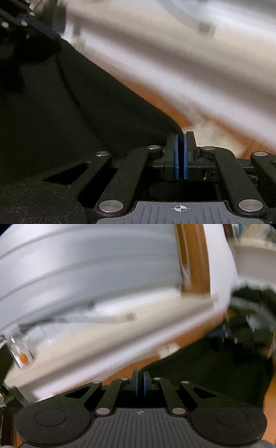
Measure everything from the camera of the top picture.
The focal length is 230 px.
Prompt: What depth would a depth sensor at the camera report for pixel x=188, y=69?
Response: 31.7 centimeters

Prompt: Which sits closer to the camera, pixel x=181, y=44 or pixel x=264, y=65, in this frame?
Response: pixel x=264, y=65

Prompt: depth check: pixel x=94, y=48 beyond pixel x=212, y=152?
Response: yes

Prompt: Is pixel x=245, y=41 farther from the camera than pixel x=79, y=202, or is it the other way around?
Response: pixel x=245, y=41

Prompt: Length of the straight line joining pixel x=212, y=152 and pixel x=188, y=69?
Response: 23.6 centimeters

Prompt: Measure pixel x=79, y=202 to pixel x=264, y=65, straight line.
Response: 21.0 centimeters

